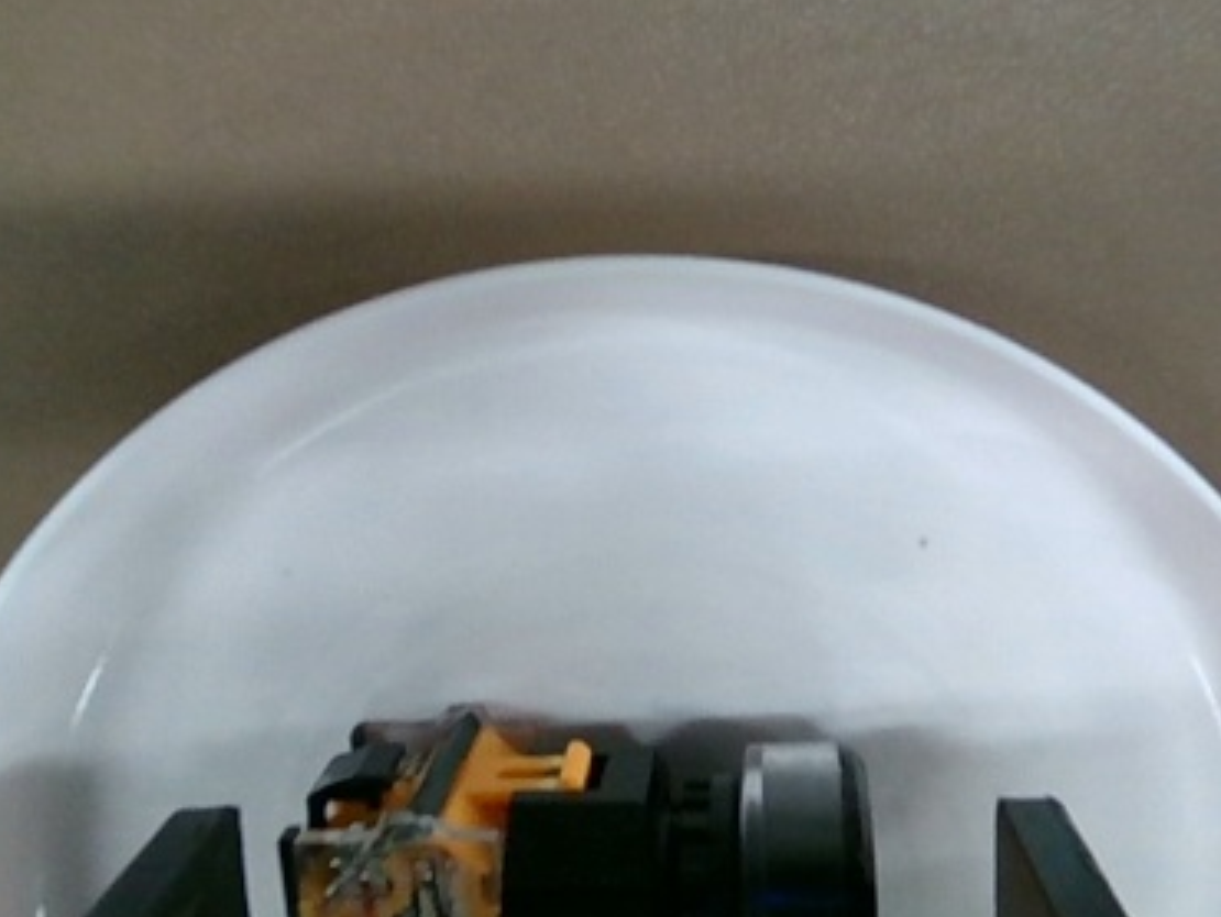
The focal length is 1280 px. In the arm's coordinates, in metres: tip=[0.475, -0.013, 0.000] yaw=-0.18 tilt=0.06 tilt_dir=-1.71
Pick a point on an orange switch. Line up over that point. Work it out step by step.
Orange switch: at (582, 912)
Going straight down, the gripper lands at: (619, 826)
Offset right in the image ~ -0.004 m
Offset up in the image ~ 0.003 m
Image right, in the arm's axes = (cos(yaw), sin(yaw)) = (cos(-0.18), sin(-0.18)) = (0.984, -0.179)
Image up, in the arm's axes = (-sin(yaw), cos(yaw)) = (0.179, 0.984)
Move = offset right * image right + offset up * image up = -0.004 * (0.984, -0.179) + 0.003 * (0.179, 0.984) = (-0.003, 0.004) m
Goal = tip + move = (0.475, -0.013) + (-0.003, 0.004) = (0.472, -0.009) m
Length of the move = sqrt((-0.003)**2 + 0.004**2) = 0.005 m
Lined up before the move (within 0.02 m)? 0.005 < 0.02, so yes
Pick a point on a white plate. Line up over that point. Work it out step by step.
White plate: at (631, 552)
Going straight down, the gripper lands at: (619, 826)
Offset right in the image ~ 0.002 m
Offset up in the image ~ 0.035 m
Image right, in the arm's axes = (cos(yaw), sin(yaw)) = (cos(-0.18), sin(-0.18)) = (0.984, -0.179)
Image up, in the arm's axes = (-sin(yaw), cos(yaw)) = (0.179, 0.984)
Move = offset right * image right + offset up * image up = 0.002 * (0.984, -0.179) + 0.035 * (0.179, 0.984) = (0.008, 0.034) m
Goal = tip + move = (0.475, -0.013) + (0.008, 0.034) = (0.483, 0.021) m
Length of the move = sqrt(0.008**2 + 0.034**2) = 0.035 m
Lined up before the move (within 0.02 m)? 0.035 >= 0.02, so no
